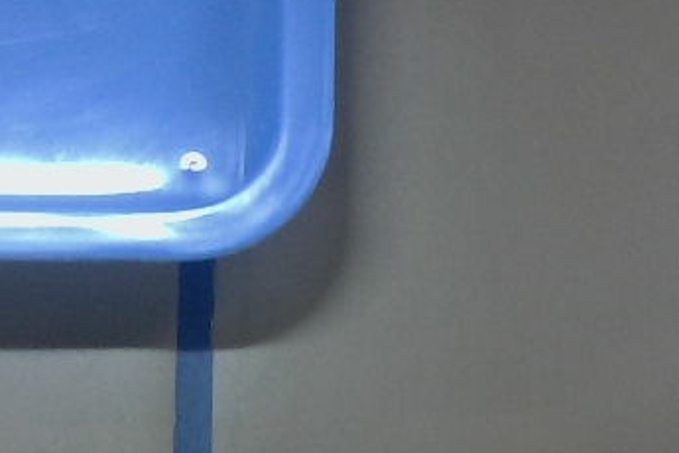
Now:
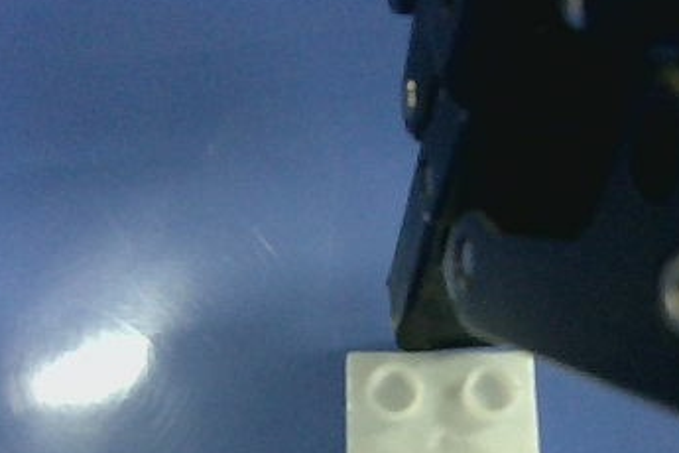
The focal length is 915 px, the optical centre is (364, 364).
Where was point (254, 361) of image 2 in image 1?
out of view
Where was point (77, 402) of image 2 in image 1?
out of view
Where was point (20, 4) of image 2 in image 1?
out of view
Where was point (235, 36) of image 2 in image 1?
out of view
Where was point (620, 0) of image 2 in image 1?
out of view
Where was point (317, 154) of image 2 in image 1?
out of view
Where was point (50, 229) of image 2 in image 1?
out of view
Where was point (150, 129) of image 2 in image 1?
out of view
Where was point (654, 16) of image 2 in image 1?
out of view
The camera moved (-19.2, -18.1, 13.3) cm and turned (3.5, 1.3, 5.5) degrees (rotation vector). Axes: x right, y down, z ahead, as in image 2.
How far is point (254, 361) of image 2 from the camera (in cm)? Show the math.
Match in image 1: out of view, so can't triangulate
Depth by eye ≈ 17.7 cm
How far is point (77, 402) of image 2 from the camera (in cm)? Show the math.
Match in image 1: out of view, so can't triangulate
Depth by eye ≈ 17.4 cm
